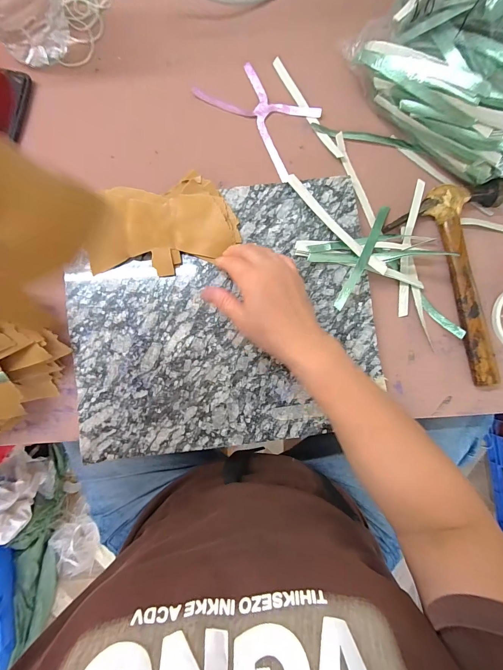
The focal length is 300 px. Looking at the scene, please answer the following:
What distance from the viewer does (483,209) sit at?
0.377m

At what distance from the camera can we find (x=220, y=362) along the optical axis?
35.0 cm

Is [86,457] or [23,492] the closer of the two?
[86,457]

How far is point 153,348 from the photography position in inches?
13.84

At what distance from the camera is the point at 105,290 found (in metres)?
0.356

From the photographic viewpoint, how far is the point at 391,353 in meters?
0.369

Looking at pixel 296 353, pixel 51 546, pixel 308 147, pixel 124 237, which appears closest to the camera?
pixel 296 353

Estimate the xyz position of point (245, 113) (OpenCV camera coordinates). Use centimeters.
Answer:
(-0.8, -28.3, 38.7)

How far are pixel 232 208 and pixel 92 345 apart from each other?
0.230 m

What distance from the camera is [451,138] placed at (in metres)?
0.337

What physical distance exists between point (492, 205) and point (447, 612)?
40.8 centimetres

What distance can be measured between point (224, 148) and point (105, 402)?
347 millimetres

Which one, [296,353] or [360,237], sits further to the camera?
[360,237]

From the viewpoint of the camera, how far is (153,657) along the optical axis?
0.178 metres

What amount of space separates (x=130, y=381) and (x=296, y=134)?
0.368m

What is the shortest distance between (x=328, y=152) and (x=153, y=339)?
0.316 meters

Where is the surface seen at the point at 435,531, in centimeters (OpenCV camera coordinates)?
(15.0, 16.0, 24.7)

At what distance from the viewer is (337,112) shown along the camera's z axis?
385mm

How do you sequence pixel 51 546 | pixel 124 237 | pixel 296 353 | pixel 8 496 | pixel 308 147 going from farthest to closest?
pixel 51 546 > pixel 8 496 > pixel 308 147 > pixel 124 237 > pixel 296 353

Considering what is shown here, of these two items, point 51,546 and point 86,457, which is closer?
point 86,457

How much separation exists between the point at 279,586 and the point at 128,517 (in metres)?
0.315

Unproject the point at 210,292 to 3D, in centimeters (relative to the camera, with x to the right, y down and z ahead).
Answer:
(-4.3, -4.3, 31.1)

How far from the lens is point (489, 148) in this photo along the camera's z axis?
1.058 feet
